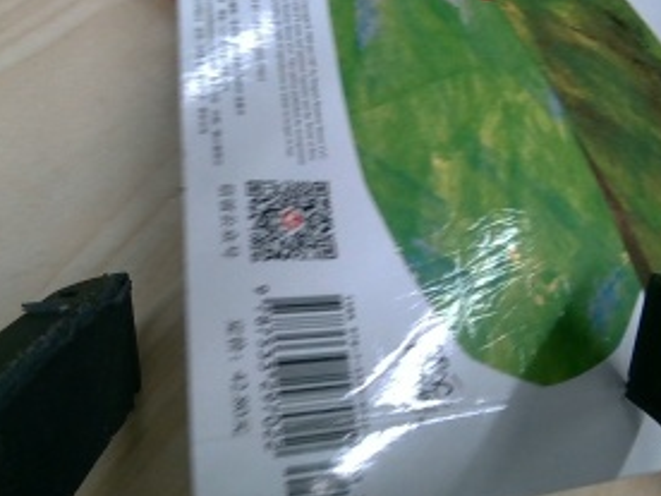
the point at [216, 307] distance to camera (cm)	8.1
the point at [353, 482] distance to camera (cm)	7.8
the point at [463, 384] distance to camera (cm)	8.7
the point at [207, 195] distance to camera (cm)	8.6
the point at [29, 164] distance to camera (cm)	10.6
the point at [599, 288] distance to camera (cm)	10.0
